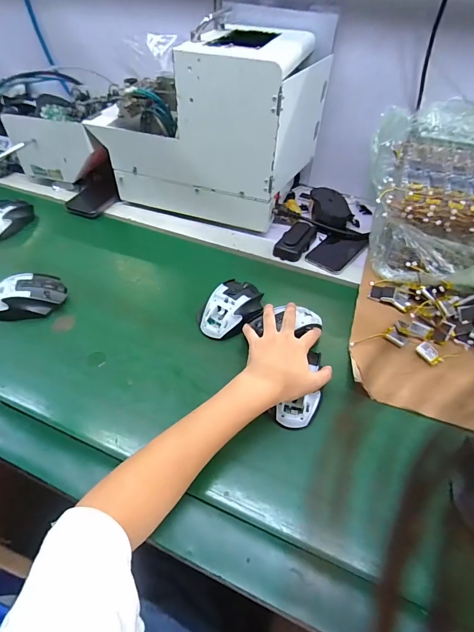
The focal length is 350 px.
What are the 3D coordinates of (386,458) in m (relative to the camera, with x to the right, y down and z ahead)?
(0.174, 0.166, 0.405)

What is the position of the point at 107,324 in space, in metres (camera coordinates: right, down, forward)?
(-0.201, 0.013, 0.543)

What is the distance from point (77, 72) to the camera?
0.890 metres

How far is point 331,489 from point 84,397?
314 millimetres

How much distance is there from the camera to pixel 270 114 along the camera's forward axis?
0.539 m

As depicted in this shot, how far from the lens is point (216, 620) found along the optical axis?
0.451 m

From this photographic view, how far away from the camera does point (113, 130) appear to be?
0.653 meters

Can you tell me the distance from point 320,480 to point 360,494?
44mm

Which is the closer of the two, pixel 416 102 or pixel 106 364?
pixel 106 364

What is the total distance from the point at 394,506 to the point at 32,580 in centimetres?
34.4

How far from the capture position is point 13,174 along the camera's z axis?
0.848 meters

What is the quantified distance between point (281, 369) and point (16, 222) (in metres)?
0.610

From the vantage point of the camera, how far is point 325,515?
368 mm

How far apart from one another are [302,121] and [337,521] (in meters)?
0.613

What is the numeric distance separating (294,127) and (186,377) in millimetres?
454

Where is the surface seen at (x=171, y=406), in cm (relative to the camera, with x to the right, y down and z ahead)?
(-8.2, 11.4, 43.4)

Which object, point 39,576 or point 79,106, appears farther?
point 79,106

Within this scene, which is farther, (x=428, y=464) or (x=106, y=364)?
(x=106, y=364)

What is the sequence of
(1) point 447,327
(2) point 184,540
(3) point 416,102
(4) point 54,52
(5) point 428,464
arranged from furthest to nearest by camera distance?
(4) point 54,52, (3) point 416,102, (1) point 447,327, (5) point 428,464, (2) point 184,540

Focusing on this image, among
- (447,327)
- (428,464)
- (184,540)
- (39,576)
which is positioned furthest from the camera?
(447,327)

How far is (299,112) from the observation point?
1.963ft

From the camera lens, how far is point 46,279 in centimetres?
55.5

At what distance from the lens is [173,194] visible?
2.283ft
